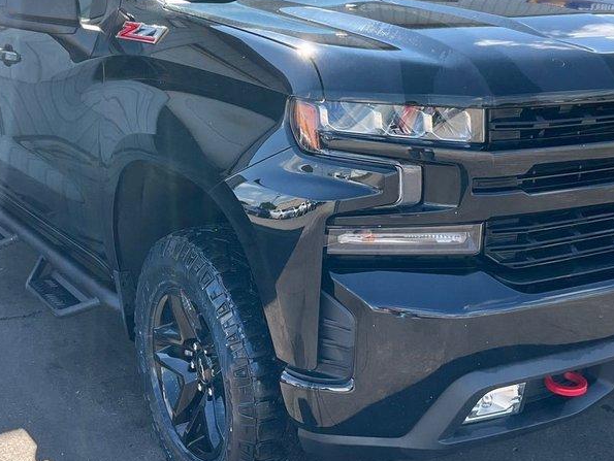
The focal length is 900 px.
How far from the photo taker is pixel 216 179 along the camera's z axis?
240cm

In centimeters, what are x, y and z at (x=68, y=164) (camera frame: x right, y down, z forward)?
(-88, -25, 338)

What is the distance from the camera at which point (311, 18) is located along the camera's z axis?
8.42 feet

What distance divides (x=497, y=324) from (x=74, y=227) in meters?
1.92

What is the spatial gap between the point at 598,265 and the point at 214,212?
1.15 metres

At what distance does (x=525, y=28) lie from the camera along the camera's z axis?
2.44 meters

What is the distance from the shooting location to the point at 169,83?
2.67 m

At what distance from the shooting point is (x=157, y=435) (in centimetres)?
299

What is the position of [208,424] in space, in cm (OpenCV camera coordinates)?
(-29, 58, 276)

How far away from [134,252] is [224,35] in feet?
3.22

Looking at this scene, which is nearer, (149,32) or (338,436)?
(338,436)

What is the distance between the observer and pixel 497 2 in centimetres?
290

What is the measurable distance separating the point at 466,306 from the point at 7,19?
8.01 feet

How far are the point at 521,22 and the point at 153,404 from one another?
5.54ft

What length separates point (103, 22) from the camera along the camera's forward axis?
3.07m

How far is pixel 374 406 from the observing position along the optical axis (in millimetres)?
2187

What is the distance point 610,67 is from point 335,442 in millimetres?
1173

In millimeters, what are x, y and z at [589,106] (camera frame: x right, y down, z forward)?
(710, -311, 2213)

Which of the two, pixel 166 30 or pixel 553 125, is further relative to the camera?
pixel 166 30

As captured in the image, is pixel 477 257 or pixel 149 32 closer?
pixel 477 257

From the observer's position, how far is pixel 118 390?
3.68m
